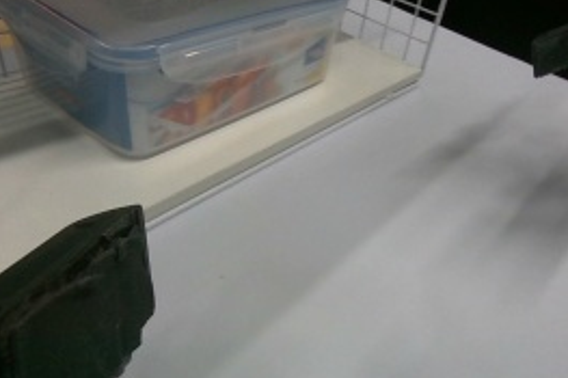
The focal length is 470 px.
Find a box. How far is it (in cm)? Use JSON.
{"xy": [169, 48], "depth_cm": 23.4}
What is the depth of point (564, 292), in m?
0.26
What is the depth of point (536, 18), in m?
0.61
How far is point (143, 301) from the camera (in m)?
0.08
